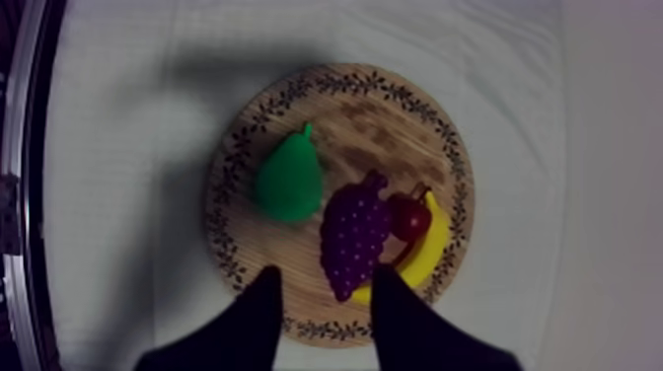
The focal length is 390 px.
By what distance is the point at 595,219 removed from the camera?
473 mm

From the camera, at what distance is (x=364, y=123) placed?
0.403 metres

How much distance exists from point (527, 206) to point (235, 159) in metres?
0.388

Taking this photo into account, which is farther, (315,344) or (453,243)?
(453,243)

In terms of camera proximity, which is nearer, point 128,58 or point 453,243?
point 128,58

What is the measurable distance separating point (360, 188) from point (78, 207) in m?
0.283

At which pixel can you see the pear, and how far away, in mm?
[290,183], 336 mm

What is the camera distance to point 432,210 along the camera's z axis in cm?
41.3

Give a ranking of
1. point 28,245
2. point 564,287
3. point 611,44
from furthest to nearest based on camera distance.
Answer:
1. point 564,287
2. point 611,44
3. point 28,245

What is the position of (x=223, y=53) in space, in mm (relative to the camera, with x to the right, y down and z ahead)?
(-117, -131, 349)

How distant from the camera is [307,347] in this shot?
39.9 cm

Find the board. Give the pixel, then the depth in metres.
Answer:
(376,118), 0.405 metres

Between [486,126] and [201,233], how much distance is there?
0.357 metres

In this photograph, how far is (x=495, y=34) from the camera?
1.498ft

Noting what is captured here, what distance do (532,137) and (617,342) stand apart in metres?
0.330

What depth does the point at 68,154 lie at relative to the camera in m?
0.303

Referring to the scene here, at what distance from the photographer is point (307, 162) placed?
0.344 m

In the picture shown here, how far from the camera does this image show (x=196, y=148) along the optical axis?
0.348 metres

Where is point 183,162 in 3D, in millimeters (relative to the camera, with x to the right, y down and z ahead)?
(-153, -24, 345)
